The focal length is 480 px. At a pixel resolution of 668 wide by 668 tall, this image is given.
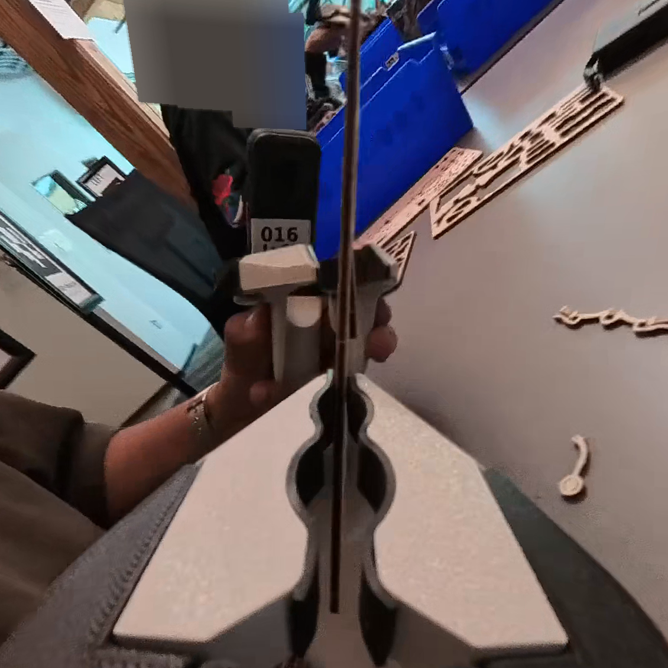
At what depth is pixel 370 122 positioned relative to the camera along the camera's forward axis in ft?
1.94

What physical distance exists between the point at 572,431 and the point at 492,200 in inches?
10.96

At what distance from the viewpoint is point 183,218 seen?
172.6cm

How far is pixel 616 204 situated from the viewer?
297mm

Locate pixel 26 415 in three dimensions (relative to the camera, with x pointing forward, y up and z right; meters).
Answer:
(0.375, -0.068, -0.243)

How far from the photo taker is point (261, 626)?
0.200 ft

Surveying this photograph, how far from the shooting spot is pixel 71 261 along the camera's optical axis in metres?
4.28

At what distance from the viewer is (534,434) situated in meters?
0.21

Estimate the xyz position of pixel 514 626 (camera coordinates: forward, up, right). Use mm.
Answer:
(59, -41, 25)

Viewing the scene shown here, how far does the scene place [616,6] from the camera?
55.6cm

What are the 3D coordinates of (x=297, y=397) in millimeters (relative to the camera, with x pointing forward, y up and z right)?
(117, -17, -9)

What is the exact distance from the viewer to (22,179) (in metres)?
4.39

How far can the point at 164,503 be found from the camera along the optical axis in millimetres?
82
